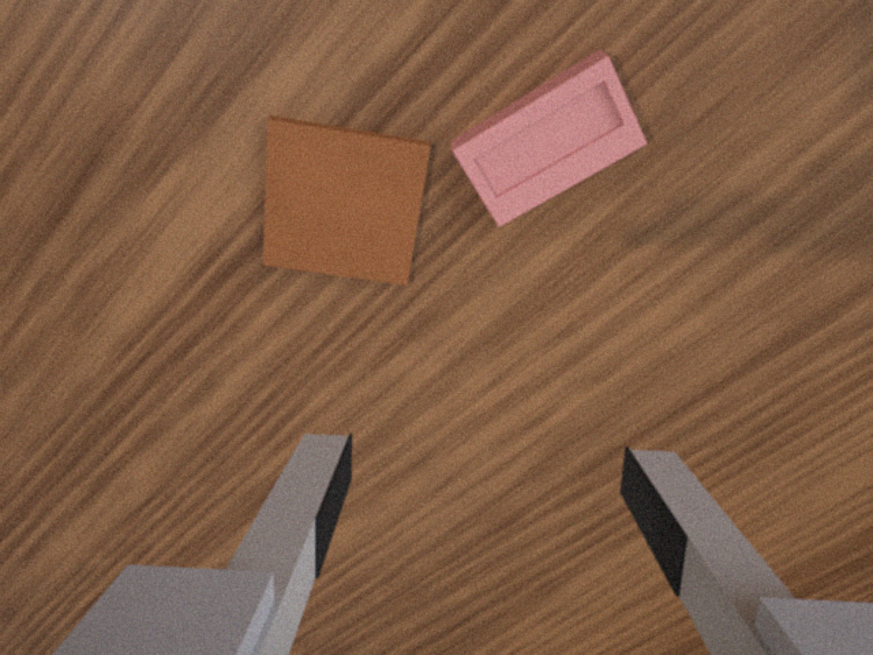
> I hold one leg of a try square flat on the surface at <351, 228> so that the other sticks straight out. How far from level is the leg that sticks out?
90 degrees.
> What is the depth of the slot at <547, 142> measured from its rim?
3 mm.
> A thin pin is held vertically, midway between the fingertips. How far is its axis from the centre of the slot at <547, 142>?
54 mm.
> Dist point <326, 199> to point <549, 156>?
132 mm.
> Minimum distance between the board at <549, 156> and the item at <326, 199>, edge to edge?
12 mm.
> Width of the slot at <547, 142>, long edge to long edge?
27 mm.
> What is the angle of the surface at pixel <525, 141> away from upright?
90 degrees.
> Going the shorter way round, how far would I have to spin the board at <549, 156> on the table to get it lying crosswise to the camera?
32 degrees.
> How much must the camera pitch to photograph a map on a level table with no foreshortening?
33 degrees.
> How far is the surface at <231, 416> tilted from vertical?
90 degrees.
